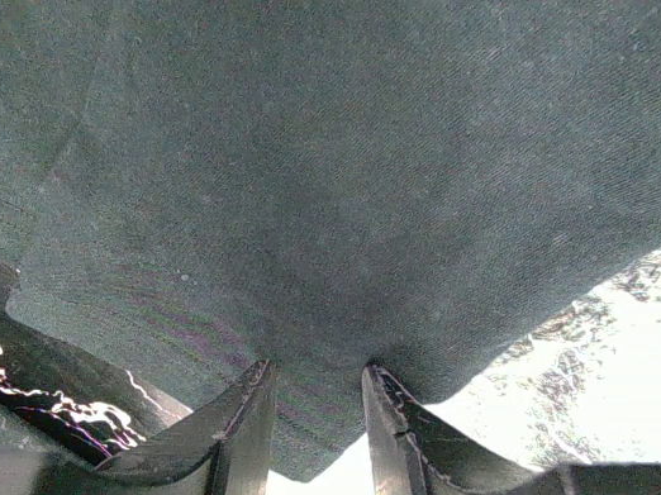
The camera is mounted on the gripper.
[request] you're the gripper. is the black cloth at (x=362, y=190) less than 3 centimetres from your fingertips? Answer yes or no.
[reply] No.
